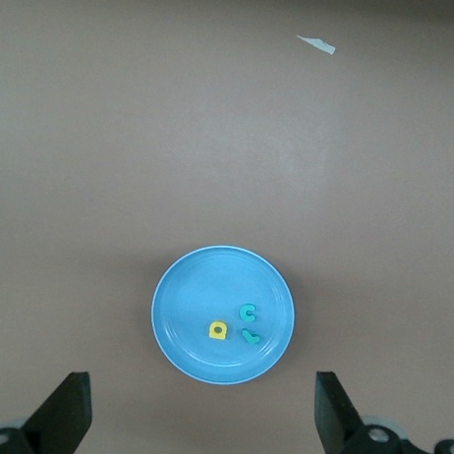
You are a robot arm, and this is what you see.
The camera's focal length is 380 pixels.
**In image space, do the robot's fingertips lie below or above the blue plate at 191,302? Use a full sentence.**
The robot's fingertips appear below the blue plate at 191,302 in the picture.

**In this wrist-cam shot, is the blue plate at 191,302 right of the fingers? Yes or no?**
no

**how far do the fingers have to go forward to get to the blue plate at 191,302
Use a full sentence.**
For the fingertips to be even with the blue plate at 191,302, the arm must advance 15 inches.

